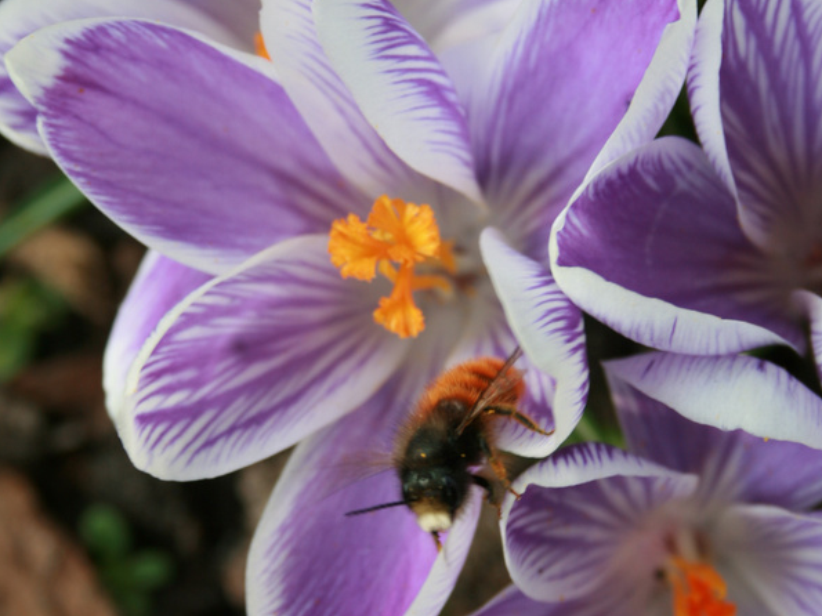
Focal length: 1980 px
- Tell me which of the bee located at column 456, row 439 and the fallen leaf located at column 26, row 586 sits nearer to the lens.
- The bee
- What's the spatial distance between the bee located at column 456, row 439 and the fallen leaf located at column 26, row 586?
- 9.2 cm
